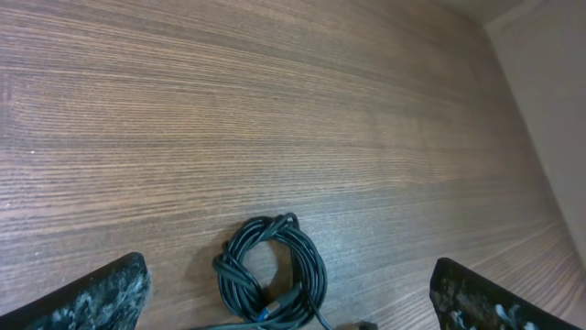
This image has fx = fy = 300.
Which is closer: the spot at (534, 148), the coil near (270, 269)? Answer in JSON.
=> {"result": "coil near (270, 269)"}
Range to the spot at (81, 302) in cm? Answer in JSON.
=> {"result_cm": 6.6}
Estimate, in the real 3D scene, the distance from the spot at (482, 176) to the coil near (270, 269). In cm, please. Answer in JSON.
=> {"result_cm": 43.0}
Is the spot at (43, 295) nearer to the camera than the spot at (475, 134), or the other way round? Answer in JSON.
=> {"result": "spot at (43, 295)"}
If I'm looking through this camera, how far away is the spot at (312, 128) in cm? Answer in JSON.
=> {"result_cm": 31.3}
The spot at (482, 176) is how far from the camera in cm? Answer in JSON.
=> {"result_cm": 49.9}
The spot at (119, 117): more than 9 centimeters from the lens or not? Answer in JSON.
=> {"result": true}
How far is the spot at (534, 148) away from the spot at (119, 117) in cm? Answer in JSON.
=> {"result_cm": 84.4}
